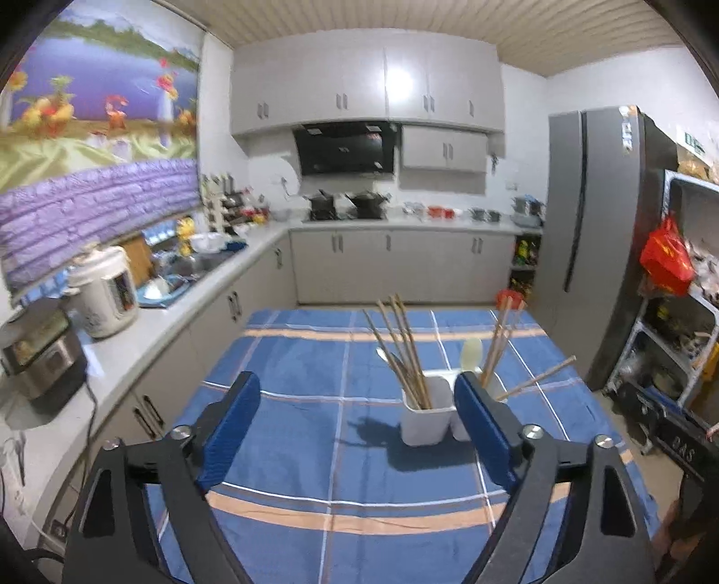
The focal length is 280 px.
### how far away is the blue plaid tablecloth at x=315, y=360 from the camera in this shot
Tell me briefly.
Close to 0.58 m.

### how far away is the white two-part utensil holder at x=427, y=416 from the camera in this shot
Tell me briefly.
Close to 0.34 m.

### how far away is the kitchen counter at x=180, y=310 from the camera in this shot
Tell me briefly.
Close to 0.85 m.

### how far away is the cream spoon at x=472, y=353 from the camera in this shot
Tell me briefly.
Close to 0.38 m.

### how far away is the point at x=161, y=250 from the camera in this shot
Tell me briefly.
Close to 1.34 m.

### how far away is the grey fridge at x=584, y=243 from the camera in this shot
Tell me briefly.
Close to 1.25 m.

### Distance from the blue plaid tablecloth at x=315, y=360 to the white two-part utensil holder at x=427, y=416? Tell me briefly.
Straight line: 0.31 m.

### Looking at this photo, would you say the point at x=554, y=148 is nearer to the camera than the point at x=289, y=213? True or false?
true

